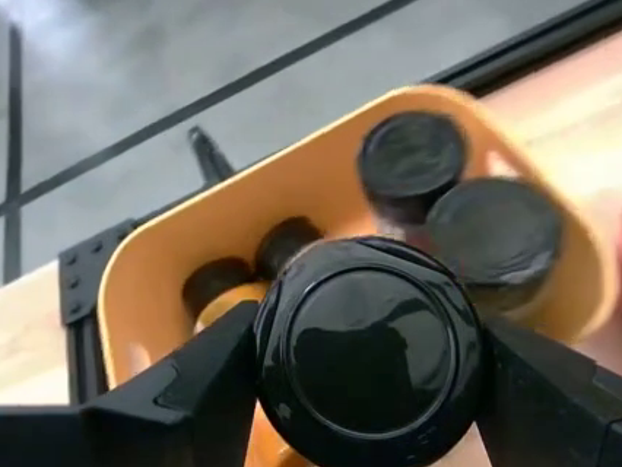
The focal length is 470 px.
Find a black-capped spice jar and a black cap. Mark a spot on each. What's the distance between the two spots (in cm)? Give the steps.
Black-capped spice jar: at (367, 348), depth ≈ 8.7 cm
Black cap: at (367, 292), depth ≈ 9.0 cm
Difference in the image plane ≈ 1.0 cm
Depth difference = 9.0 − 8.7 = 0.3 cm
Total distance = √(difference in the image plane² + depth difference²) = √(1.0² + 0.3²) = 1.0 cm
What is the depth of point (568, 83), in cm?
31.1
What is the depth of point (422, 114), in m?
0.195
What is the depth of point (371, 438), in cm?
8.5
